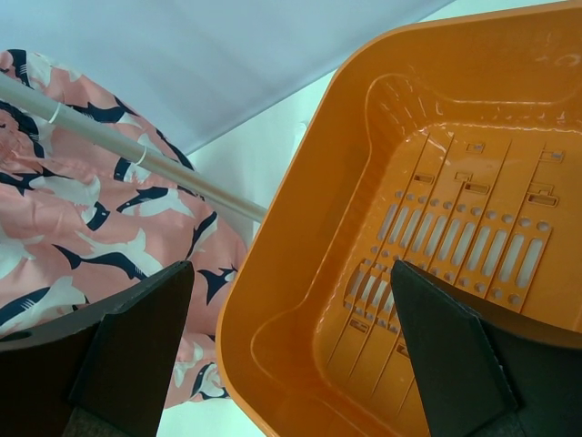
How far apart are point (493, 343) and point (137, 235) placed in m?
0.43

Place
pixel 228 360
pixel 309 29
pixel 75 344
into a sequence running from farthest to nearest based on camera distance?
1. pixel 309 29
2. pixel 228 360
3. pixel 75 344

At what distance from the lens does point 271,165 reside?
65.0cm

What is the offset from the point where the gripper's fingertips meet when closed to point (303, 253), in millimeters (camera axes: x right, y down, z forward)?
(11, 16, 255)

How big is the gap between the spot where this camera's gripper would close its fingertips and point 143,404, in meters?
0.07

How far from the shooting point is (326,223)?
41.8cm

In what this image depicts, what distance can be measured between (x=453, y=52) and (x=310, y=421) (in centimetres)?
36.5

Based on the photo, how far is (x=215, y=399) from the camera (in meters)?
0.53

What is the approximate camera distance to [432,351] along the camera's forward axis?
4.27 inches

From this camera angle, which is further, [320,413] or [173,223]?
[173,223]

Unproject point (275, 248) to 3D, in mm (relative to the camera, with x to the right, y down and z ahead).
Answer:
(-21, 27, 375)

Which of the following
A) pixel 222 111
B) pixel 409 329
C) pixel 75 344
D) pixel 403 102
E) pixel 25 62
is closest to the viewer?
pixel 75 344

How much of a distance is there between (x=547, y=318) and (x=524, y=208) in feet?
0.36

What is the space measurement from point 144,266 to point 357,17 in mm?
507

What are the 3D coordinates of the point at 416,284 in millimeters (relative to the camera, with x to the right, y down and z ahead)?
(42, 21, 122)

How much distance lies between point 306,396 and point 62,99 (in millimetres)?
468

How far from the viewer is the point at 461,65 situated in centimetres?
34.5

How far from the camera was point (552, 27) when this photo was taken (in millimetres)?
273

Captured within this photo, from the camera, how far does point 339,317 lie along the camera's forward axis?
43.4 cm

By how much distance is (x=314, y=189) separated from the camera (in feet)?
1.29

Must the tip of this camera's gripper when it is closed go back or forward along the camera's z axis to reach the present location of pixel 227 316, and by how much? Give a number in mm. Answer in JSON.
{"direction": "forward", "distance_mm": 200}

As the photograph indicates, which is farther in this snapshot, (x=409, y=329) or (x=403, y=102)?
(x=403, y=102)

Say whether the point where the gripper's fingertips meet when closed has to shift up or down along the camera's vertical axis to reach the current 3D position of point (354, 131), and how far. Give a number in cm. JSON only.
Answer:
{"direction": "up", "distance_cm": 12.4}

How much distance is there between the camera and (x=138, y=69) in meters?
0.67

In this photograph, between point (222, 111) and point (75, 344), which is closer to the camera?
point (75, 344)

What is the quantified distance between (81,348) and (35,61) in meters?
0.53

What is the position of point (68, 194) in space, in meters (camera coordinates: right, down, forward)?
(-0.259, -0.032, 0.405)
